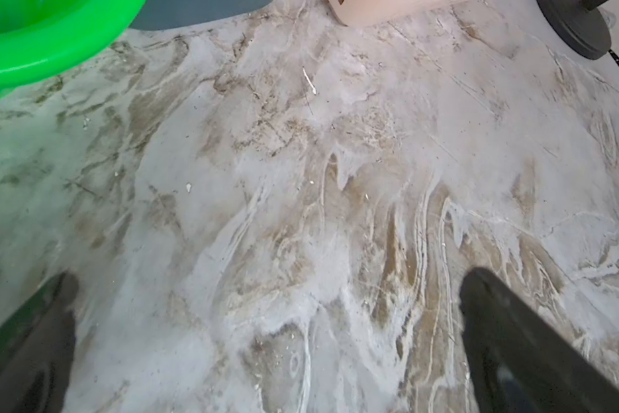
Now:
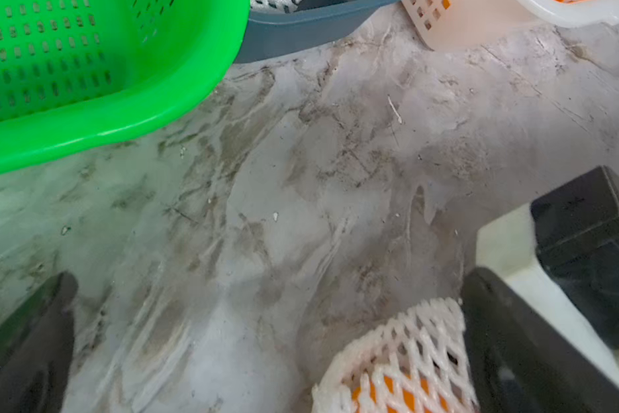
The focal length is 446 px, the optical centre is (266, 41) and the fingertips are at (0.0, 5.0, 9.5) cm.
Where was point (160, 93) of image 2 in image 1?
[55, 34]
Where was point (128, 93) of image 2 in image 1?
[16, 34]
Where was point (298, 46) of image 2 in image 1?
[213, 15]
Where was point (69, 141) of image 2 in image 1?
out of view
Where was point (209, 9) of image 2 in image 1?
out of view
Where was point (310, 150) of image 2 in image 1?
[225, 120]
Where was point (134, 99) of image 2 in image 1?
[23, 40]
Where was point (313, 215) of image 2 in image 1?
[228, 184]
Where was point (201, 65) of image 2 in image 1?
[104, 8]
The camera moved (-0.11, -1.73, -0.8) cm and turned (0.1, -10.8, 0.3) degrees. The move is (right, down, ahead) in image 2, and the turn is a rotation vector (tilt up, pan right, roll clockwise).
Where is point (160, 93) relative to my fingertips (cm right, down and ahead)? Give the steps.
Match in image 1: (55, 34)
Lens distortion: small
Without the rotation = (55, 34) rotated by (-0.1, 10.8, -0.3) degrees = (150, 36)
Disparity in y = 36 - 93 = -57 px
Pixels from centre = 36 - 41 = -5 px
Depth = (focal length · move down - pixels from centre · move ahead) / disparity = (446 · (-1.73) - (-5) · (-0.8)) / (-57) = (-771.58 - 4) / (-57) = -775.58 / (-57) = 13.6 cm
Right of the camera = (x - centre x) · depth / focal length = (160 - 266) · 13.6 / 446 = -3.2 cm
Down from the camera = (y - centre y) · depth / focal length = (93 - 41) · 13.6 / 446 = 1.6 cm
From the fingertips = (right, down, depth) - fingertips = (-3.2, 1.6, 13.6) - (0.0, 5.0, 9.5) = (-3.2, -3.4, 4.1) cm
If I closed now, would that point be between the fingertips? no
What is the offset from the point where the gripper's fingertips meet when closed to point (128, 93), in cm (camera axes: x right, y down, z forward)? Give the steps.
Match in image 1: (16, 34)
Lens distortion: small
Without the rotation = (16, 34) rotated by (-0.1, 10.8, -0.3) degrees = (117, 36)
Disparity in y = 36 - 93 = -57 px
Pixels from centre = 36 - 41 = -5 px
Depth = (focal length · move down - pixels from centre · move ahead) / disparity = (446 · (-1.73) - (-5) · (-0.8)) / (-57) = (-771.58 - 4) / (-57) = -775.58 / (-57) = 13.6 cm
Right of the camera = (x - centre x) · depth / focal length = (128 - 266) · 13.6 / 446 = -4.2 cm
Down from the camera = (y - centre y) · depth / focal length = (93 - 41) · 13.6 / 446 = 1.6 cm
From the fingertips = (right, down, depth) - fingertips = (-4.2, 1.6, 13.6) - (0.0, 5.0, 9.5) = (-4.2, -3.4, 4.1) cm
If I closed now, would that point be between the fingertips? no
